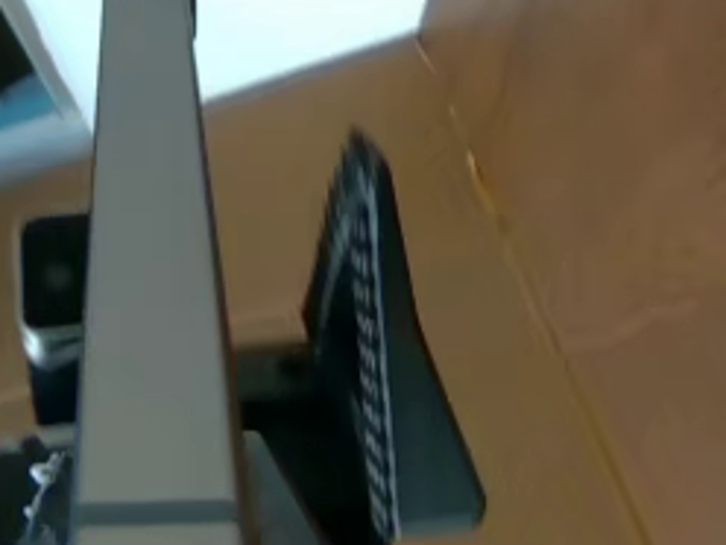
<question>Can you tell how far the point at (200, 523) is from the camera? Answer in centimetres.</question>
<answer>7.1 cm.</answer>
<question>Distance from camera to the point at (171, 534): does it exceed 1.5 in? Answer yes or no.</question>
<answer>Yes.</answer>
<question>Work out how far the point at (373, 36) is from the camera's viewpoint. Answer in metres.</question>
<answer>0.966 m.</answer>
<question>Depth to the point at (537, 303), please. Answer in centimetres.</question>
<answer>94.2 cm.</answer>
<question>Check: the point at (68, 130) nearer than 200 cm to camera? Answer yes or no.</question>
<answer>Yes.</answer>
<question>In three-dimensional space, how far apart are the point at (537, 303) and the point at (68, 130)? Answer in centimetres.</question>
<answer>48.8 cm.</answer>
